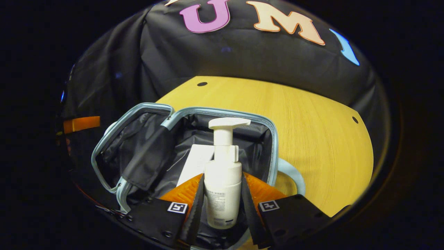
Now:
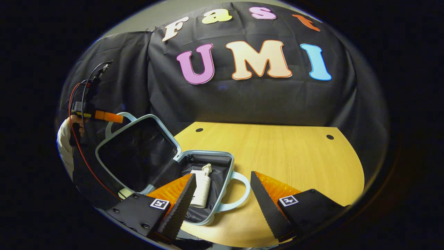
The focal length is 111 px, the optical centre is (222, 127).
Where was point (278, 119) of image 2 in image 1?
[304, 84]
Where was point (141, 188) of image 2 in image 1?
[114, 182]
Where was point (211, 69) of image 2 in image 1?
[225, 17]
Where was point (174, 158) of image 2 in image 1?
[163, 123]
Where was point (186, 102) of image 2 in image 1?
[187, 54]
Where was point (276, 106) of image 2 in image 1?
[305, 68]
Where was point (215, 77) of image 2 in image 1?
[230, 26]
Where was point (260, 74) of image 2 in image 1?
[290, 31]
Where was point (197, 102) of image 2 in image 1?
[202, 53]
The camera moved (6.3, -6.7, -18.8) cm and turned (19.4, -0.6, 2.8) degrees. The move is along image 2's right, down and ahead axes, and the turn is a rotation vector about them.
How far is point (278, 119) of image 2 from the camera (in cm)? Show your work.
In image 1: (304, 84)
Lens distortion: too large to triangulate
Estimated depth ≈ 68.1 cm
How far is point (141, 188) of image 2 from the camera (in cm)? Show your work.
In image 1: (114, 182)
Lens distortion: too large to triangulate
Estimated depth ≈ 24.9 cm
